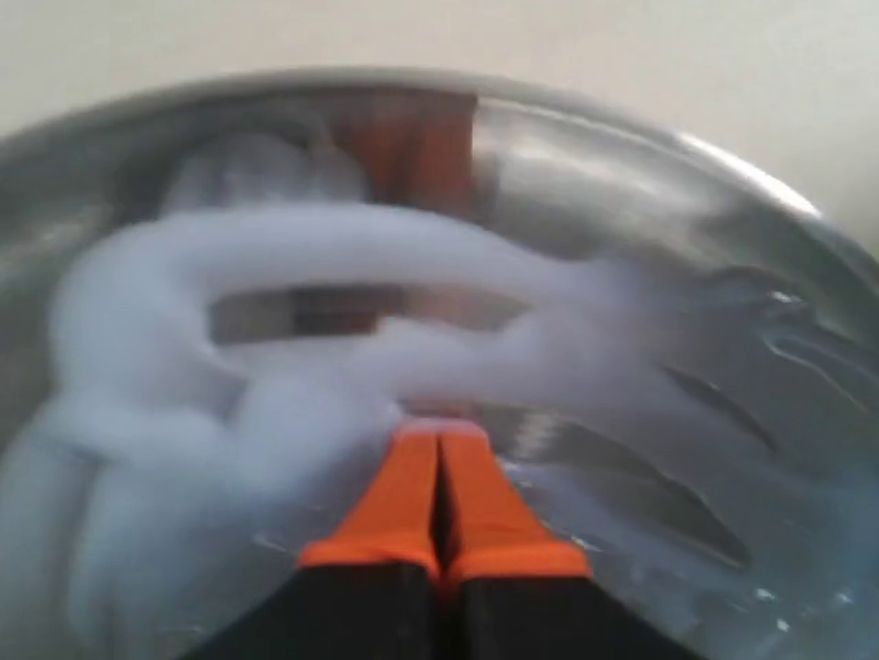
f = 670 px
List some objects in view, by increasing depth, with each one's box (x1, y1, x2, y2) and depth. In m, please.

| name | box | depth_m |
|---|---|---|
| white wet cloth | [0, 199, 879, 660] | 0.114 |
| round metal bowl | [0, 70, 879, 443] | 0.115 |

